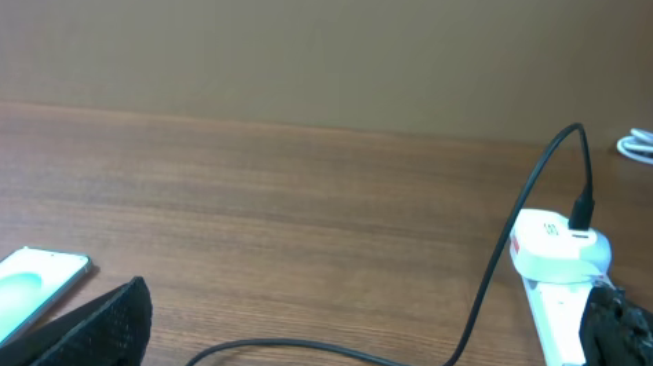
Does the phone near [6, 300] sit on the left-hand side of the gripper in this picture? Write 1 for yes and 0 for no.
1
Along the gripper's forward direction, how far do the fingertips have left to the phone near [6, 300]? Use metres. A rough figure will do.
0.17m.
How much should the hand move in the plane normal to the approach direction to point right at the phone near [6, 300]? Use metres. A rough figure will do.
Left by 0.26m / down by 0.16m.
